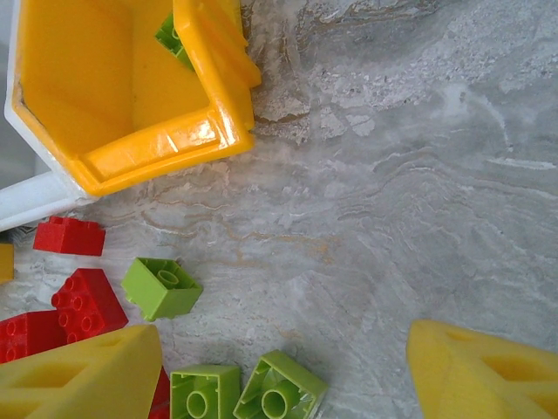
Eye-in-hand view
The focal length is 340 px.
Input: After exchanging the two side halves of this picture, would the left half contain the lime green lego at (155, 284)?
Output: No.
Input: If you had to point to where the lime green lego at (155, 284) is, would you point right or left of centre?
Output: Left.
